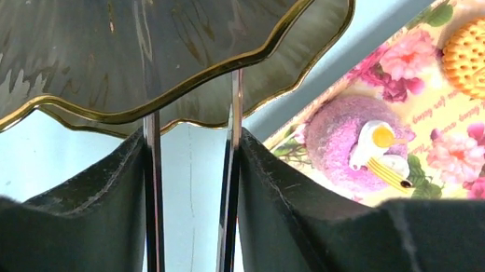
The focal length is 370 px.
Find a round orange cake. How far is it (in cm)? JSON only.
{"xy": [466, 47], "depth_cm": 19.6}
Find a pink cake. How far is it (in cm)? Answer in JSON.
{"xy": [332, 131], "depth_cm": 19.8}
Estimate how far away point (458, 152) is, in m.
0.214
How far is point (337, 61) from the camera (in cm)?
21.8
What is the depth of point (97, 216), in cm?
6.4
